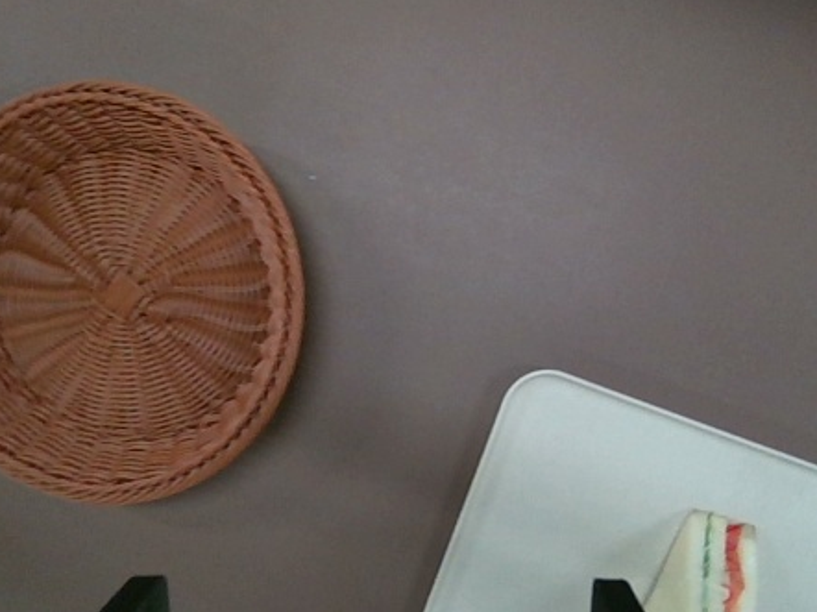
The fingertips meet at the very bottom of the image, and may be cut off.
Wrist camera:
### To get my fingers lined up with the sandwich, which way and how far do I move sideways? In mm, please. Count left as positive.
-201

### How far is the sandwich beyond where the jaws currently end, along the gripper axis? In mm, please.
316

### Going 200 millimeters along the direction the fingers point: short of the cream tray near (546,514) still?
yes

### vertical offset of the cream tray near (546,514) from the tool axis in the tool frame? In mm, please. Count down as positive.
126

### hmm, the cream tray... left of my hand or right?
right

